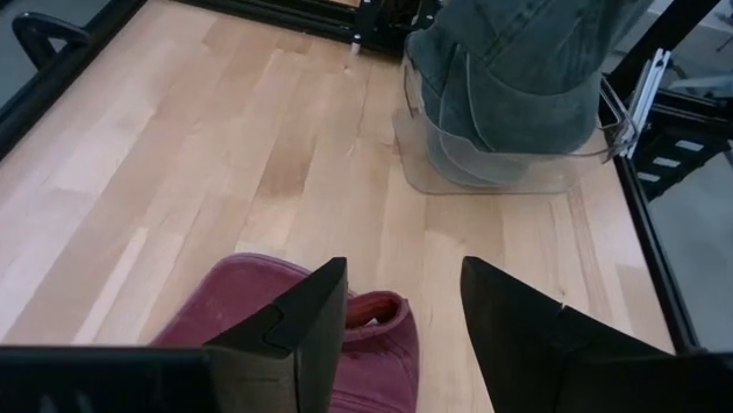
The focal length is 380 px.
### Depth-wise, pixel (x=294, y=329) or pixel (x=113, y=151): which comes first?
Pixel (x=294, y=329)

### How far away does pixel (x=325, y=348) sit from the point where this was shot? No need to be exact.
8 cm

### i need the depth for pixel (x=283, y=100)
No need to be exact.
49 cm

